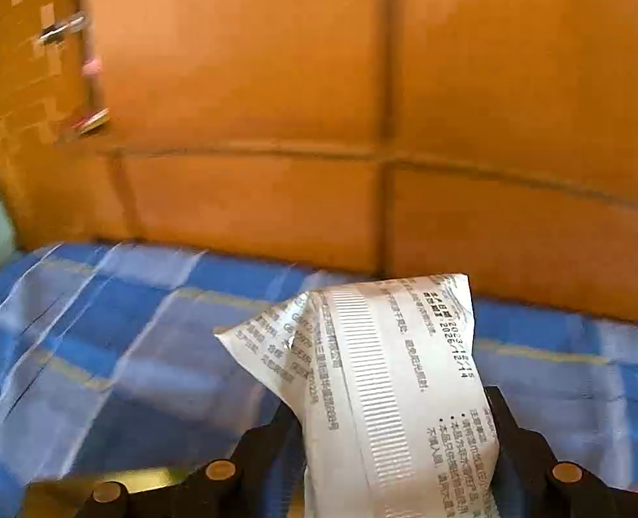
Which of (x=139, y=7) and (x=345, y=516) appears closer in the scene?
(x=345, y=516)

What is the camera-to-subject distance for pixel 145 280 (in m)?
0.507

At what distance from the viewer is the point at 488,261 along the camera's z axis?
407 millimetres

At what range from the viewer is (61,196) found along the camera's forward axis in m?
0.617

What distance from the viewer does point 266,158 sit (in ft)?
1.397

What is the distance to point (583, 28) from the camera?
0.762 feet

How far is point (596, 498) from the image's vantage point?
0.051m

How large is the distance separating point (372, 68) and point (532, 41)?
0.143m

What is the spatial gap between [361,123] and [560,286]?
0.931 feet

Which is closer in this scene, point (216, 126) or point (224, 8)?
point (224, 8)

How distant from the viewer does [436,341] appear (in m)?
0.105

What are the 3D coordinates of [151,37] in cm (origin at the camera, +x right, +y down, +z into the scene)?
(-20.1, -25.0, 37.3)

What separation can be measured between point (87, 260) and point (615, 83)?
720 millimetres

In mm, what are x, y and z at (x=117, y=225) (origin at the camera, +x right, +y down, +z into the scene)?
(-335, -59, 596)

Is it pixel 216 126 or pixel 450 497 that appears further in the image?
pixel 216 126

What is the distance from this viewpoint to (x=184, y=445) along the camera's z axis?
0.319m

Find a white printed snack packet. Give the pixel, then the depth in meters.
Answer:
[389, 445], 0.084 meters

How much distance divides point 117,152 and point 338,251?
0.345m
